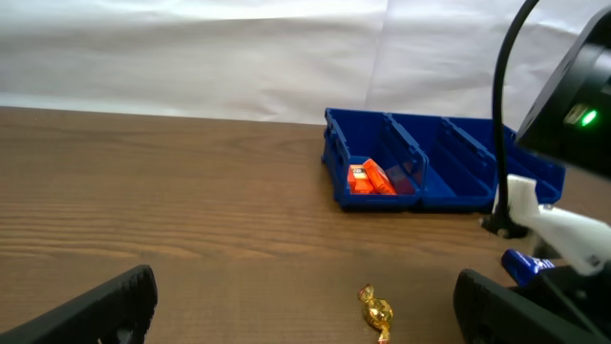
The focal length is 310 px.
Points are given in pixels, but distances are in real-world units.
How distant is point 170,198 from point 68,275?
0.134m

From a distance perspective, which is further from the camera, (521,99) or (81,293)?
(521,99)

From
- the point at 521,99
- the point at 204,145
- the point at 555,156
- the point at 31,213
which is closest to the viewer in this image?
the point at 555,156

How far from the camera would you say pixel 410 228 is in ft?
1.258

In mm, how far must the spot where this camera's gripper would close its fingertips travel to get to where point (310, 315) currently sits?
196

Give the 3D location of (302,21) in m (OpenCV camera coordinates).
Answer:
(0.006, -0.253, 0.516)

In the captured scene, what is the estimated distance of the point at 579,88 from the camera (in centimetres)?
12.4

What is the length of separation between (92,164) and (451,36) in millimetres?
620

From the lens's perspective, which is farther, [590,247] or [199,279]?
[199,279]

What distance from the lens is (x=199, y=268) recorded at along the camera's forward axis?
0.302 meters

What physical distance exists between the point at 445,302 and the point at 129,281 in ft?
0.972

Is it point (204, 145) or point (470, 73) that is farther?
point (470, 73)

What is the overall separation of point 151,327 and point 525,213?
0.290 meters

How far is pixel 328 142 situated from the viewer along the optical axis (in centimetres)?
45.9

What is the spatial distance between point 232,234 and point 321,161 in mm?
210

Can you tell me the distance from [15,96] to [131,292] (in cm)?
67.4

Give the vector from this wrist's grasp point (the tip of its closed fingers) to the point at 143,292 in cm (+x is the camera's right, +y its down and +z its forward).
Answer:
(-4.8, 0.1, -0.3)

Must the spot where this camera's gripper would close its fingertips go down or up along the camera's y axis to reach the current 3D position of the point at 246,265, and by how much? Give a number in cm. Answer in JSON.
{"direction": "down", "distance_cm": 5.7}

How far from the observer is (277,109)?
23.44 inches

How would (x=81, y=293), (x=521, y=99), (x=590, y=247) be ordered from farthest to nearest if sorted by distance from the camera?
1. (x=521, y=99)
2. (x=81, y=293)
3. (x=590, y=247)

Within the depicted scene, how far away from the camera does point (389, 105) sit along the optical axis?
0.609m

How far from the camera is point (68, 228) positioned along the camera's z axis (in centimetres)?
32.6

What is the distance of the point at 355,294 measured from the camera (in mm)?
294

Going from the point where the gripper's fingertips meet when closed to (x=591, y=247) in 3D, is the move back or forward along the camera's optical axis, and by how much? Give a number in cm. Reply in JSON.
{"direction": "forward", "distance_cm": 8.9}

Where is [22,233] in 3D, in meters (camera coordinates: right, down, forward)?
(-0.283, 0.062, 0.314)

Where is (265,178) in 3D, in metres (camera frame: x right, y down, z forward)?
(-0.047, 0.008, 0.447)

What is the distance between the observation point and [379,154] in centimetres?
48.7
